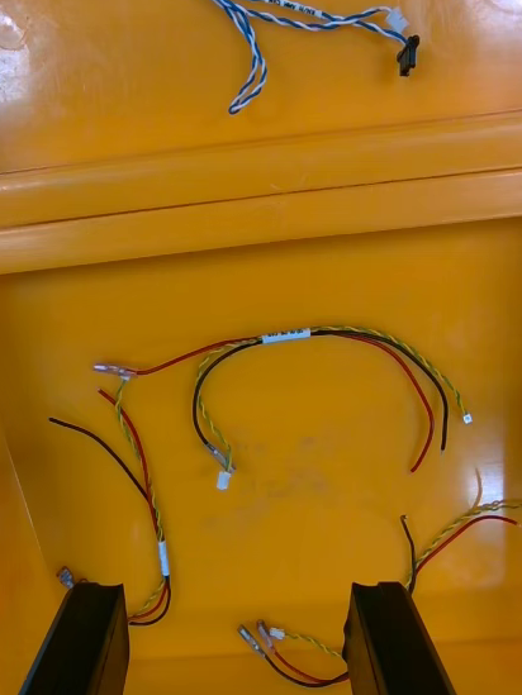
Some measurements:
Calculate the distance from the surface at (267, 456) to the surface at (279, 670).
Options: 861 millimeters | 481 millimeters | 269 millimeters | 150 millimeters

150 millimeters

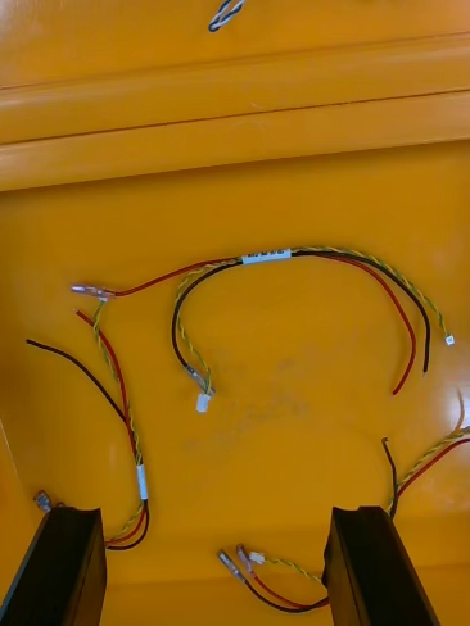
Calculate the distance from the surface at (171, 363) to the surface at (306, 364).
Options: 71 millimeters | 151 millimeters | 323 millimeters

71 millimeters

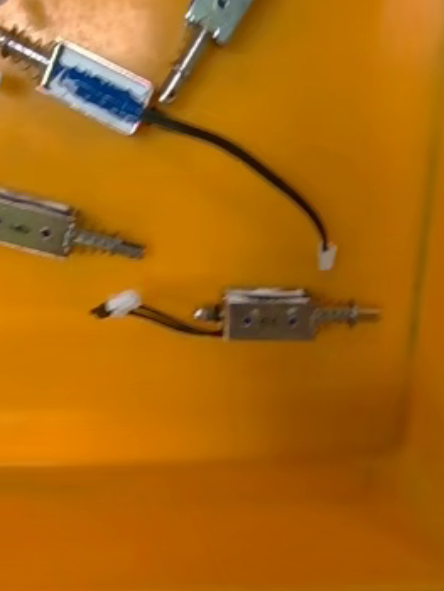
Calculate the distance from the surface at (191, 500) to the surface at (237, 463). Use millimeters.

26 millimeters

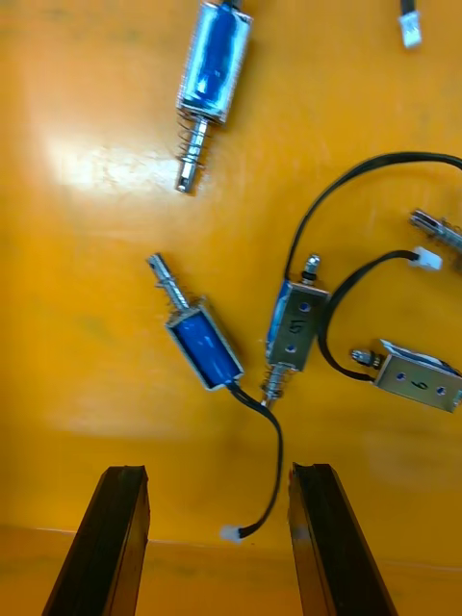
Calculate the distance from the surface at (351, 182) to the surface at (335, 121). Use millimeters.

20 millimeters

